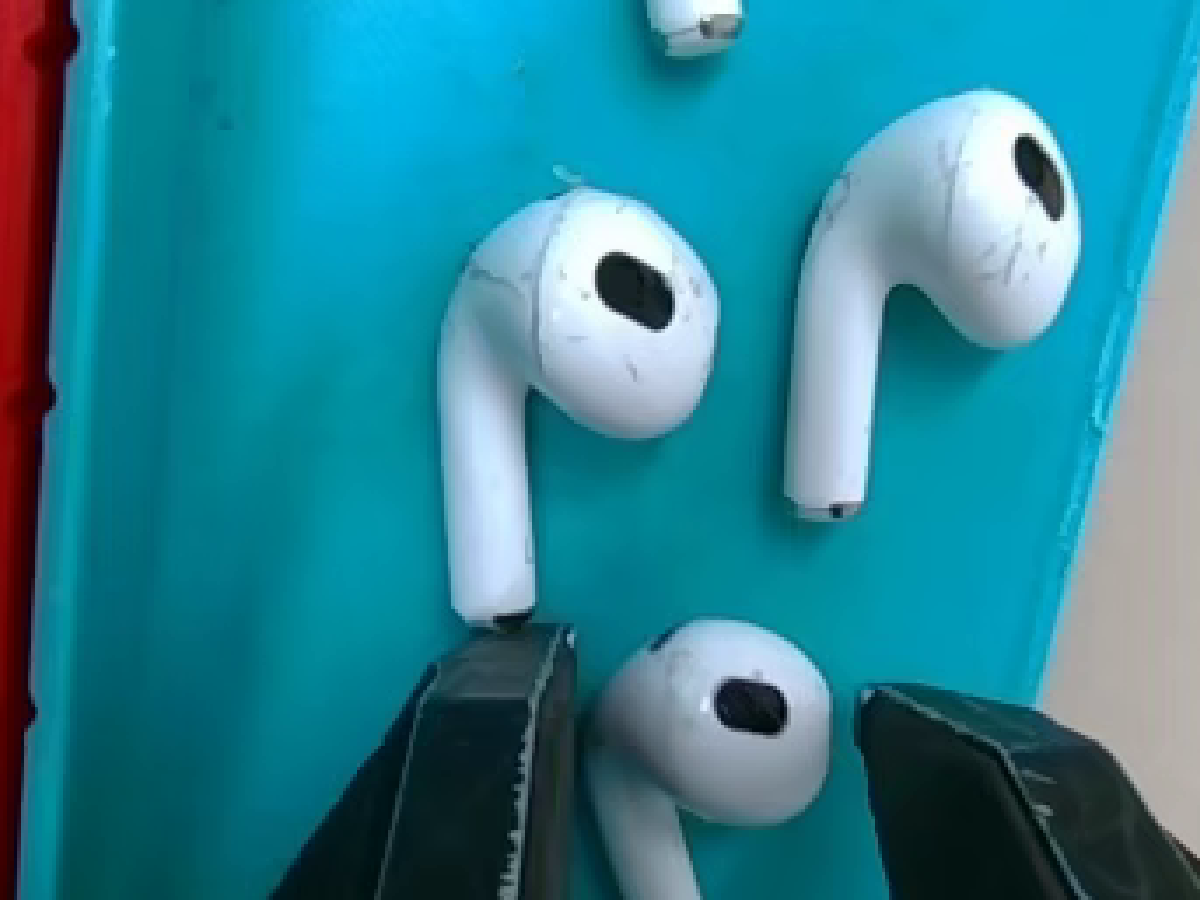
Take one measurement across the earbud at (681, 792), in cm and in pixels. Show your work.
True size ~ 2.3 cm
Edges: (624, 894), (772, 636)
Size in pixels = sqrt((772 - 624)**2 + (894 - 636)**2) = 297 px
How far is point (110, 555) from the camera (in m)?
0.085
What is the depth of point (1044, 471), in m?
0.109
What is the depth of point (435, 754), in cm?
7.5
